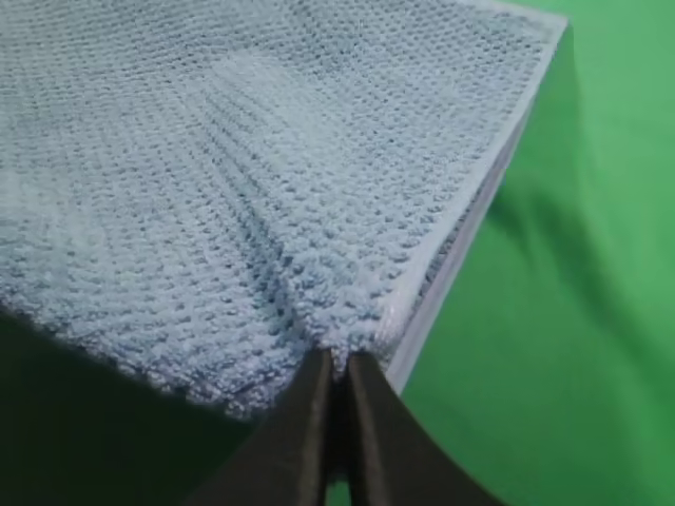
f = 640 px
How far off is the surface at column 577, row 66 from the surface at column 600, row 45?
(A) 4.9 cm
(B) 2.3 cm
B
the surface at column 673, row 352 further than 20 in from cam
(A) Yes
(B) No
B
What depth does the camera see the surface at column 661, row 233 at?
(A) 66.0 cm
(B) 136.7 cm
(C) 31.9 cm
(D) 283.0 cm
C
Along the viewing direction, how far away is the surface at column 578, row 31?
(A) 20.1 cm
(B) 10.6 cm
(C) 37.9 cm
C
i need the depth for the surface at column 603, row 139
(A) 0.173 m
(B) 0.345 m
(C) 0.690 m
B
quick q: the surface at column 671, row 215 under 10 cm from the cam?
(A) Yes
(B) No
B
